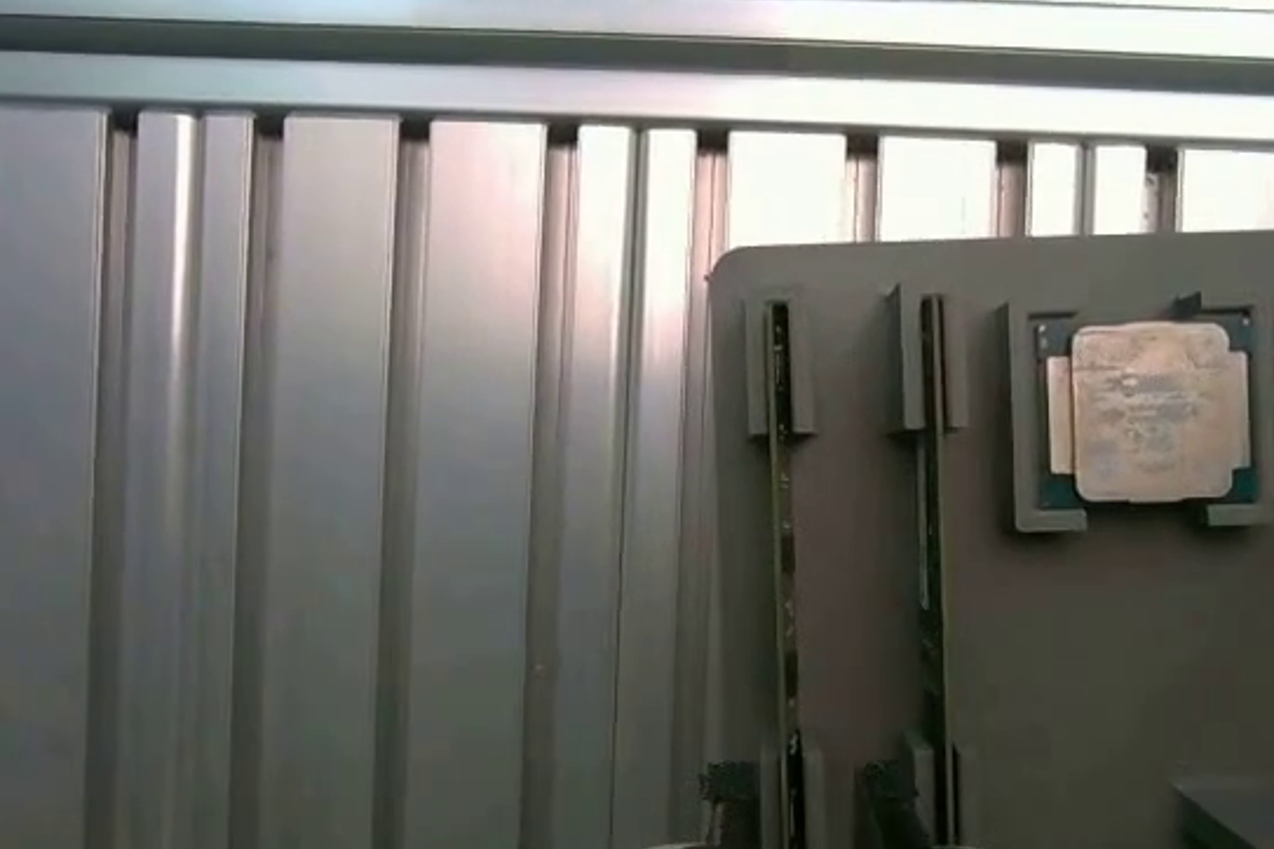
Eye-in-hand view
Check this for me: is the square silver processor at (1148, 413) wider than 0.8 inches? Write 1 for yes and 0 for no.
=> 1
Image-space vertical direction needed to move the square silver processor at (1148, 413) onto the grey holder tray at (1127, 671): up or down?
=> down
